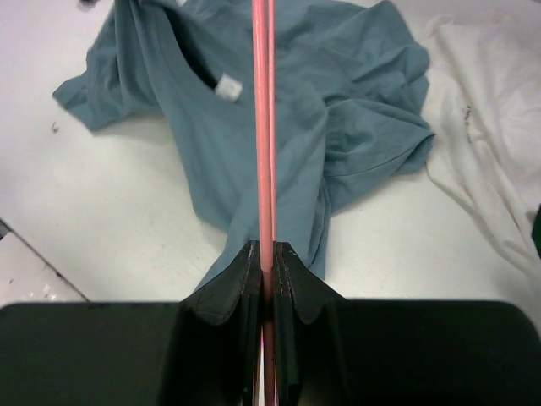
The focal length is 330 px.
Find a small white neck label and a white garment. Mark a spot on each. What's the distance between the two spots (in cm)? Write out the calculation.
Small white neck label: pixel (228, 89), depth ≈ 43.2 cm
White garment: pixel (482, 112), depth ≈ 41.6 cm
Difference across the image ≈ 32.4 cm
Depth difference = 43.2 - 41.6 = 1.6 cm
Distance = √(difference across the image² + depth difference²) = √(32.4² + 1.6²) = 32.4 cm
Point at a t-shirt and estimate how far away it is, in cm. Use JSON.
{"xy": [352, 85], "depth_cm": 43.2}
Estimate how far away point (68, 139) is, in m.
0.477
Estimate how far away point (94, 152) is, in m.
0.467
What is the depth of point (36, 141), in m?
0.481
